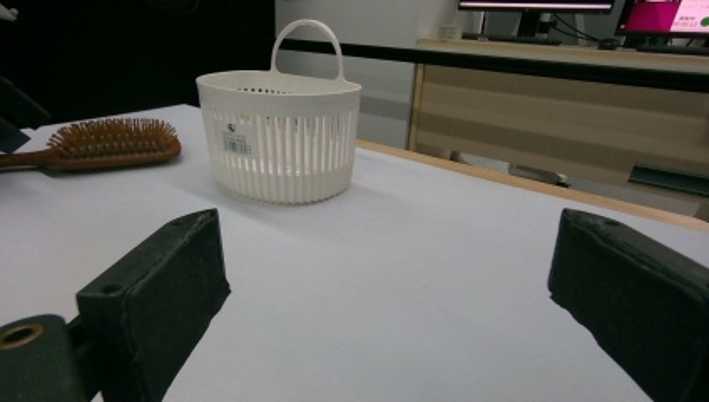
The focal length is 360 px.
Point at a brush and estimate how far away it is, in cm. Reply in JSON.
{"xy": [112, 143], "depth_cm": 39.8}
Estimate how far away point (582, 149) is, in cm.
126.0
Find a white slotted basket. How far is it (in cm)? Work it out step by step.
Pixel: (280, 139)
Endpoints: (206, 129), (359, 101)
Span in pixels = √((359 - 206)² + (129 - 101)²) = 156 px
True span ≈ 14.2 cm
Distance from the camera = focal length × true span / span in pixels = 360 × 14.2 / 156 = 32.8 cm
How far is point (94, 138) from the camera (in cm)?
39.8
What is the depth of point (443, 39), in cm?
136.9
